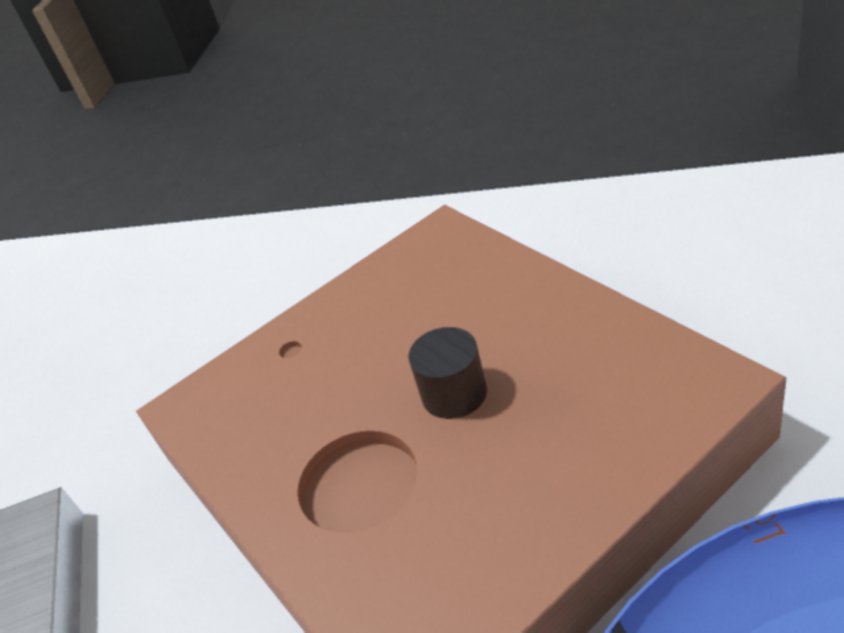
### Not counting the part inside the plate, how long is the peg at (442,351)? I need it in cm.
2.3

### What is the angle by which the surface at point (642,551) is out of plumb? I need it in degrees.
0

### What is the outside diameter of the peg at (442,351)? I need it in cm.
2.6

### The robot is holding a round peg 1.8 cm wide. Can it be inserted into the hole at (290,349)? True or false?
false

